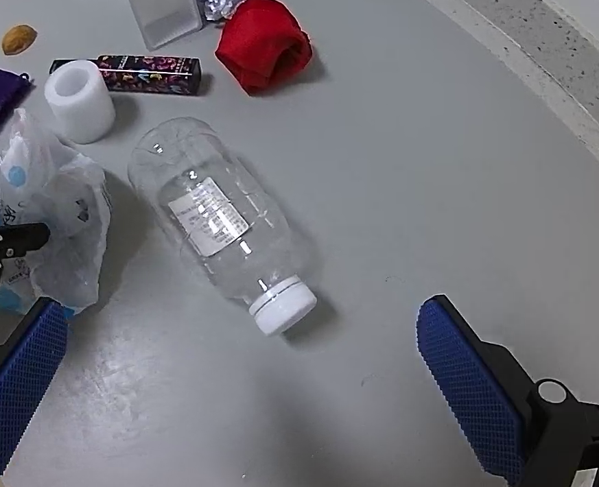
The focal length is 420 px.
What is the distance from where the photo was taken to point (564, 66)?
30.4 centimetres

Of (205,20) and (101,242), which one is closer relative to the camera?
(101,242)

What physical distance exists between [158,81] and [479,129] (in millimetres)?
245

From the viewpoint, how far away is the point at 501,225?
269 mm

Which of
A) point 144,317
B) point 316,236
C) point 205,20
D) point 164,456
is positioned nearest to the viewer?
point 164,456

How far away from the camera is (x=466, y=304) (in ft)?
0.815

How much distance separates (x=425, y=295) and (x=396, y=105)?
14.3 cm

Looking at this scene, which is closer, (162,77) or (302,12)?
(162,77)

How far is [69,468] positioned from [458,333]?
0.743 ft

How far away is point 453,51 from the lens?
1.063 feet

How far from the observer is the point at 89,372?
0.713 feet

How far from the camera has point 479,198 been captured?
0.902 ft

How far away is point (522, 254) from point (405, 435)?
141 mm

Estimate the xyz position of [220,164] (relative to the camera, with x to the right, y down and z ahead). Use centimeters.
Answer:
(-4.7, -4.7, 24.5)

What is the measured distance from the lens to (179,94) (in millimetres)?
289

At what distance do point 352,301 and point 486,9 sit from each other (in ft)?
1.020

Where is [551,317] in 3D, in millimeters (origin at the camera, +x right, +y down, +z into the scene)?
(172, 55, 247)

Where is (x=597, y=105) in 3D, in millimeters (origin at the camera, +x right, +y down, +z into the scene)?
(277, -111, 296)

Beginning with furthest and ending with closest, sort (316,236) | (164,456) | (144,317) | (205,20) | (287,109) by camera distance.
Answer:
1. (205,20)
2. (287,109)
3. (316,236)
4. (144,317)
5. (164,456)

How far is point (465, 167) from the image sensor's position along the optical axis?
11.13 inches

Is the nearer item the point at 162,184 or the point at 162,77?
the point at 162,184

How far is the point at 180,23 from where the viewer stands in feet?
0.986

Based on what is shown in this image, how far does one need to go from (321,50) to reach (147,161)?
0.169m
